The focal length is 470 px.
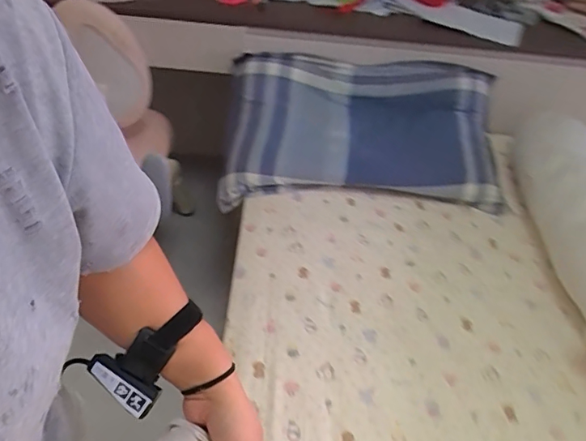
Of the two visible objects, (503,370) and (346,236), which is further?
(346,236)

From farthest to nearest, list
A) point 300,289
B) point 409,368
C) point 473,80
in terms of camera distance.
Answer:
point 473,80, point 300,289, point 409,368

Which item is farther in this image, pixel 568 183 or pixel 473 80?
pixel 473 80

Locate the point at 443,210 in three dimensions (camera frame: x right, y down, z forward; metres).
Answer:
(0.377, -0.025, 1.162)

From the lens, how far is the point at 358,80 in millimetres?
1312

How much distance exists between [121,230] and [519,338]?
79.0 centimetres

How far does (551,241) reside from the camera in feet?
3.41

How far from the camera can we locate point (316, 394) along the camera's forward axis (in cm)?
77.3

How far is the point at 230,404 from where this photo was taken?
0.42 meters

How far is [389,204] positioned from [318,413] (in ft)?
1.87

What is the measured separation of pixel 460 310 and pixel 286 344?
354mm

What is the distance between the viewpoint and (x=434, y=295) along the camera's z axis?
0.95 m

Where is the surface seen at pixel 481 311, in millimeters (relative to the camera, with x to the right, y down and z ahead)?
(374, 180, 920)

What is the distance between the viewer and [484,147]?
1.19 m

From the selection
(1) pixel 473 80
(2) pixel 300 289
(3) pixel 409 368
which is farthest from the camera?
(1) pixel 473 80

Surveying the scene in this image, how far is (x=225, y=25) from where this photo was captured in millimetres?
1307

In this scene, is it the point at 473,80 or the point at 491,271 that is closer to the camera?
the point at 491,271

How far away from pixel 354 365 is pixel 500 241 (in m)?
0.50

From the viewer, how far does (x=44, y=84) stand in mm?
241

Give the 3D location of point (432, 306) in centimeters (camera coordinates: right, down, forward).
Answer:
(27.7, 17.1, 92.2)

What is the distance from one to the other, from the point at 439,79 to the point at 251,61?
528 mm

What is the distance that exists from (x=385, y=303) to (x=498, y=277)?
10.40 inches

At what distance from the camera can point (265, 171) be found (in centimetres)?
110.7
